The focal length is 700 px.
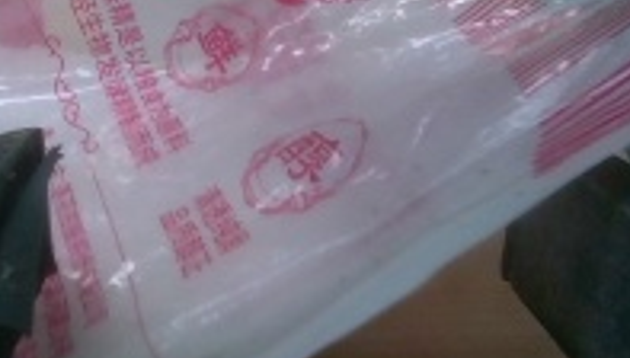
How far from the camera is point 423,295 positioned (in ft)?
0.486

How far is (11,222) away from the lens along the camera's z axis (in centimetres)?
7.9

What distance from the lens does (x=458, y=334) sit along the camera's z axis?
14.3 cm

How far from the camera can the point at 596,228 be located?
0.282ft

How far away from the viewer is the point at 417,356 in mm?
141

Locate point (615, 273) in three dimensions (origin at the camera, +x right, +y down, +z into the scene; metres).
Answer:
(0.033, 0.010, 0.083)

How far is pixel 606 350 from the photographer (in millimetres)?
87

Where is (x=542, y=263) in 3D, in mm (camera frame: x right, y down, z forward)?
(29, 11, 97)

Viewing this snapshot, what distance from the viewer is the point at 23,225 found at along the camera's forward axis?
8.1cm

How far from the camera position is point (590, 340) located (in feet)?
0.294

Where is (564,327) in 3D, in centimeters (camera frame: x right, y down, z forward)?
(3.1, 1.9, 9.5)

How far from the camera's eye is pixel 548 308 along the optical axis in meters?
0.097
